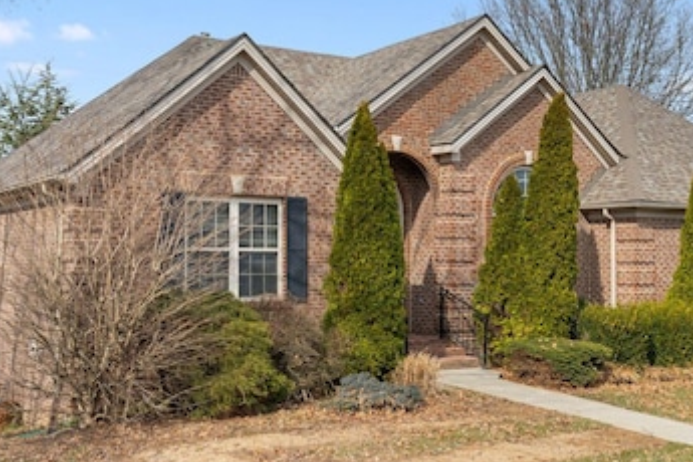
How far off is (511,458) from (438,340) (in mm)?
9373

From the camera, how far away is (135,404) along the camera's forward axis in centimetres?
1235

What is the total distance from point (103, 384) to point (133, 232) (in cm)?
205

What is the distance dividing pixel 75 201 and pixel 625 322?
9892 mm

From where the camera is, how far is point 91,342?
39.6 feet

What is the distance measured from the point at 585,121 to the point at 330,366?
31.8ft

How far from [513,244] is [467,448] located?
285 inches

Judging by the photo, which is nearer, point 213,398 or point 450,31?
point 213,398

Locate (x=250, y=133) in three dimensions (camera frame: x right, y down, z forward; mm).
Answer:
(-1667, -1704, 16062)

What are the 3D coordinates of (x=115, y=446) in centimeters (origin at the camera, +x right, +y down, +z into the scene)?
(-276, 260, 1119)

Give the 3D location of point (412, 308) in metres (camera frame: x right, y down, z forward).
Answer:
(1.46, 1.69, 19.75)

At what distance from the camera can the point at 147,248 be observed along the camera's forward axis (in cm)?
1228

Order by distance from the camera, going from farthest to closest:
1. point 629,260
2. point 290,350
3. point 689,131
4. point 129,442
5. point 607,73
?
point 607,73 > point 689,131 > point 629,260 > point 290,350 > point 129,442

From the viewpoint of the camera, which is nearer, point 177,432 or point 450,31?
point 177,432

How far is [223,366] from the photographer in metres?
12.6

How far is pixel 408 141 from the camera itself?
20.1 metres

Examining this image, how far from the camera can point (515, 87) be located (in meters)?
19.8

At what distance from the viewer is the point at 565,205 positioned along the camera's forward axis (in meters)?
16.9

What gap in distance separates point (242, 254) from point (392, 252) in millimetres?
2623

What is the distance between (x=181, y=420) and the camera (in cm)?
1260

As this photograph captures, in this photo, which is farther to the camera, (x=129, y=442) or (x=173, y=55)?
(x=173, y=55)

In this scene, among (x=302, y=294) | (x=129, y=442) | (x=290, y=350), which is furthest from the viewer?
(x=302, y=294)

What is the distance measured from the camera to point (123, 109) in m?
16.5
